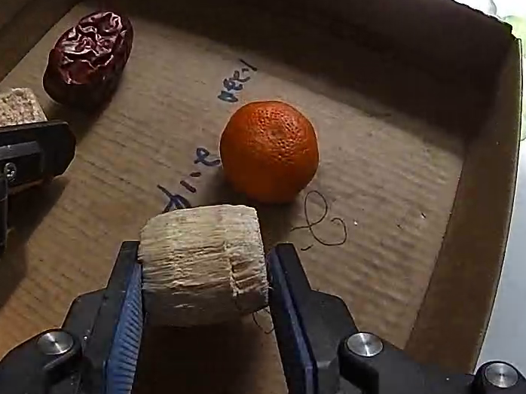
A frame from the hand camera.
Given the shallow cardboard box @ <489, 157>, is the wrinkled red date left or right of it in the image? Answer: left
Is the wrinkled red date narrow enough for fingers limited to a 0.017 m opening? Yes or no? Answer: No
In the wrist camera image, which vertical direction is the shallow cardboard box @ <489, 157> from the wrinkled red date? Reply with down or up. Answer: down
